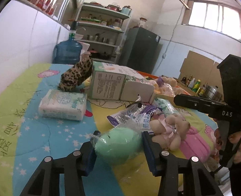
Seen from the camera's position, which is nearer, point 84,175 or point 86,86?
point 84,175

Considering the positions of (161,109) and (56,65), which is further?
(56,65)

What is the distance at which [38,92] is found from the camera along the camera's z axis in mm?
177

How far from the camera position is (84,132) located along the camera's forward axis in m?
0.134

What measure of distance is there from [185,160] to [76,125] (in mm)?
146

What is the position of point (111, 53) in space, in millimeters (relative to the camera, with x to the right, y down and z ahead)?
(-204, -1021, 2211)

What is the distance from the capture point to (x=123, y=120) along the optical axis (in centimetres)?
15.4

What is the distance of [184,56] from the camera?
5.102 feet

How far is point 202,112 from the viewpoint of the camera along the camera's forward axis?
116mm

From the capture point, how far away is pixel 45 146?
0.306ft

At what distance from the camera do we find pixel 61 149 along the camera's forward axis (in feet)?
0.327

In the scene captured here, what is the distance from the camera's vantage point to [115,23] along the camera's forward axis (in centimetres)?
183.1

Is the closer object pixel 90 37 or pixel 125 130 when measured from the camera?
pixel 125 130

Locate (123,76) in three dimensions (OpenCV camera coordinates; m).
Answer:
(0.007, -0.043, 0.209)

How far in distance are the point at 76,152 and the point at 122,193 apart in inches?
2.64

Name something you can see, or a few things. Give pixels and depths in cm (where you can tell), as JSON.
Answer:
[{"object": "pink teddy bear", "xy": [169, 134], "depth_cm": 14.0}, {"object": "leopard-print cloth", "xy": [76, 75], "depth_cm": 17.2}, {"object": "green box", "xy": [107, 82], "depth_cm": 20.5}, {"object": "crinkled purple packets", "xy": [132, 116]}, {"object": "cartoon quilt", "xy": [20, 109]}, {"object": "green sponge", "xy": [117, 146], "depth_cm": 8.6}]

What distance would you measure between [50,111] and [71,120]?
0.122 ft
